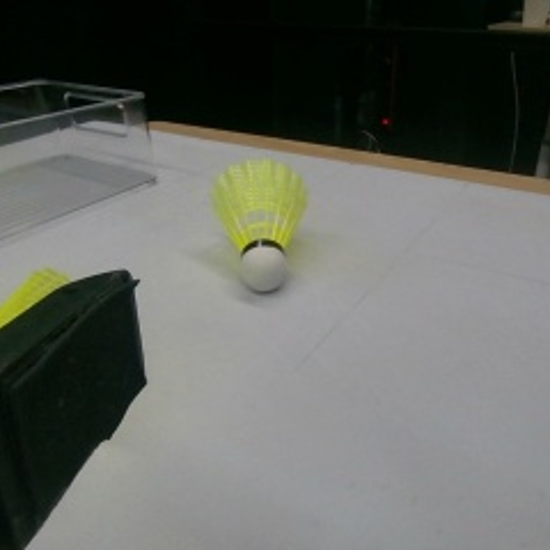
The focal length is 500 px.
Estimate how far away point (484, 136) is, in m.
1.615
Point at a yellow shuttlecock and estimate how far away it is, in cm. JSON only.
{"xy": [257, 189], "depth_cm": 30.5}
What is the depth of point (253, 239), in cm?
29.1
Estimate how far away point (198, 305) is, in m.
0.280
